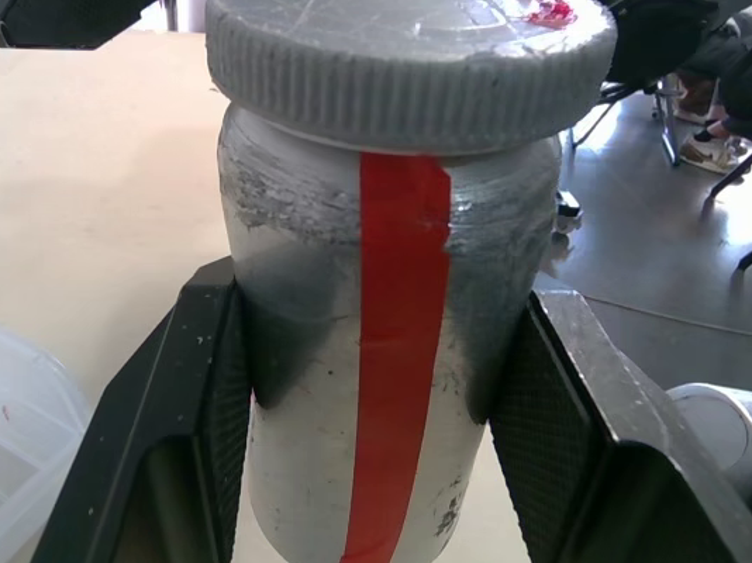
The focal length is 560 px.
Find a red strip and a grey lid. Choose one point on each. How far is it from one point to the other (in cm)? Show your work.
Red strip: pixel (404, 190), depth ≈ 5.8 cm
Grey lid: pixel (396, 92), depth ≈ 5.4 cm
Gap across the image ≈ 0.9 cm
Depth gap = 5.8 - 5.4 = 0.4 cm
Distance = √(gap across the image² + depth gap²) = √(0.9² + 0.4²) = 1.0 cm
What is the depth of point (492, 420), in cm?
8.7
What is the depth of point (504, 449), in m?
0.081
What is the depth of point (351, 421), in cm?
7.5
